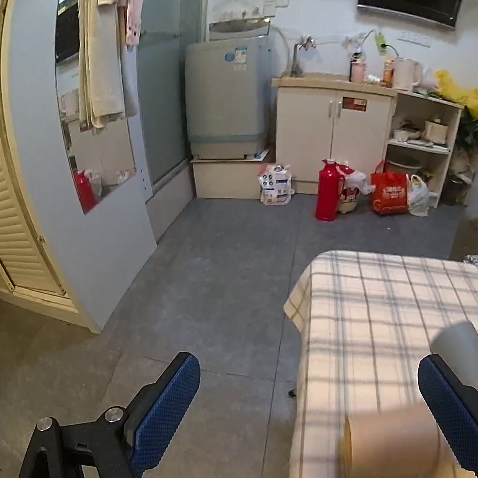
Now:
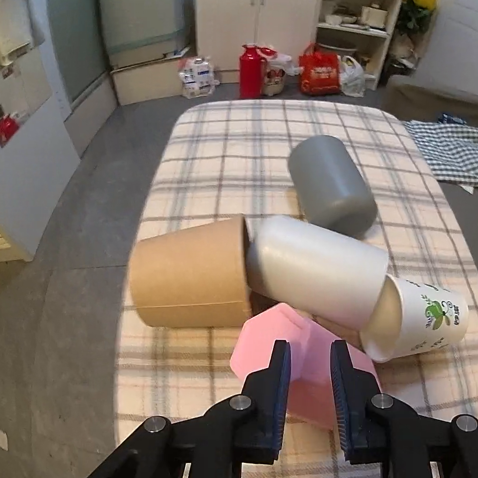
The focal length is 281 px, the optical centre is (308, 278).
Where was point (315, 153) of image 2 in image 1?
[458, 340]
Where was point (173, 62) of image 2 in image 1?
[253, 165]
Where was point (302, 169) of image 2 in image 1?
[449, 351]
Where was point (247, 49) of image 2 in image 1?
[326, 165]
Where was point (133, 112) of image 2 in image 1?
[210, 208]
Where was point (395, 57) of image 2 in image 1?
[454, 172]
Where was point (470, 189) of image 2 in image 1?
out of view
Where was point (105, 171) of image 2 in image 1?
[185, 266]
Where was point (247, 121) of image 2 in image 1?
[379, 281]
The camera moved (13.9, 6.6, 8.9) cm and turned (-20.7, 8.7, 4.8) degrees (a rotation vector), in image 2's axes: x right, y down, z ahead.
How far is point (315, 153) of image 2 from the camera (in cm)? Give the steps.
Match in image 1: (458, 340)
Lens distortion: too large to triangulate
Depth ~ 26.0 cm
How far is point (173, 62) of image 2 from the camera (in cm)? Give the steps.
Match in image 1: (253, 165)
Lens distortion: too large to triangulate
Depth ~ 111.8 cm
